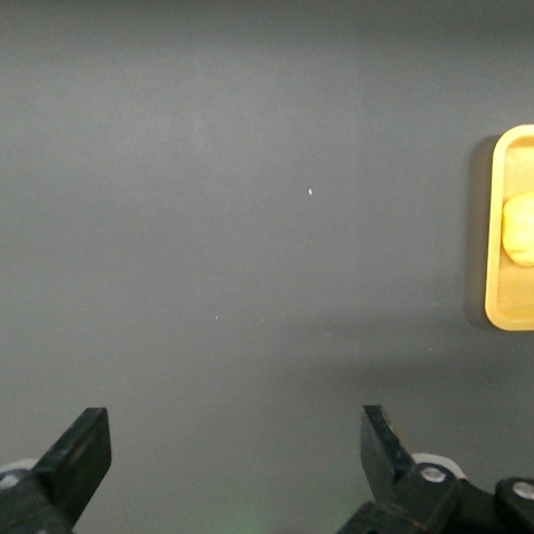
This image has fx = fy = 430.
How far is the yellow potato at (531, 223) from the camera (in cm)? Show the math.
Physical size ≈ 9.0 cm
Edges: (531, 193), (531, 265)
Apparent size = 265 − 193 = 72 px
Distance from the camera = focal length × physical size ÷ apparent size = 430 × 9.0 ÷ 72 = 53.8 cm
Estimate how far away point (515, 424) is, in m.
0.62
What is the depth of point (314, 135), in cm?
57.1
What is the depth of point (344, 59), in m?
0.55
